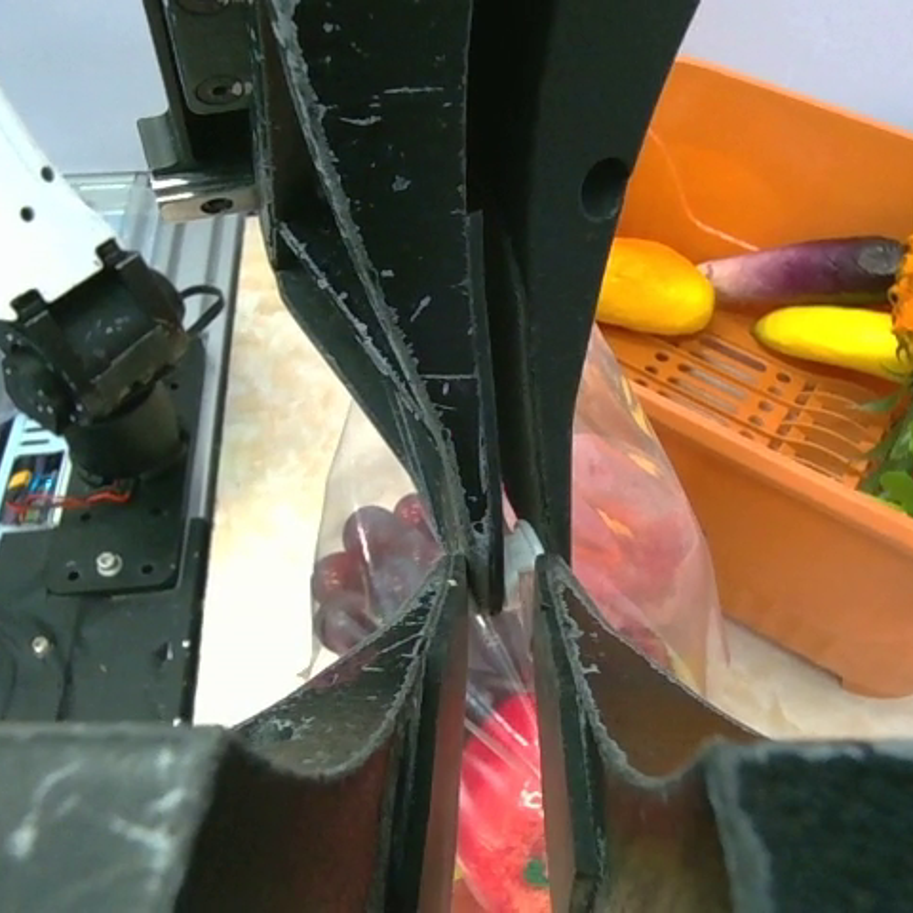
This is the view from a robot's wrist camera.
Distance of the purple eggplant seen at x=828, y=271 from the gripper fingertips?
0.435 m
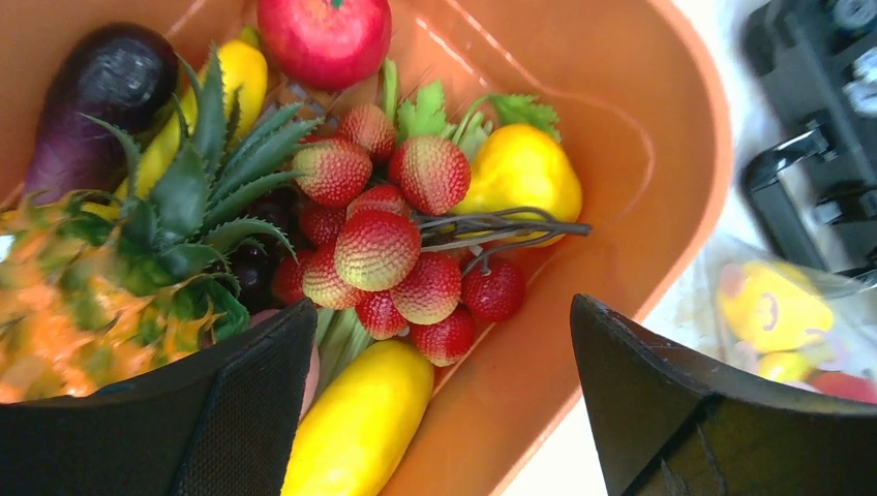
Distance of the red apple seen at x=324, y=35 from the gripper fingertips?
0.167 m
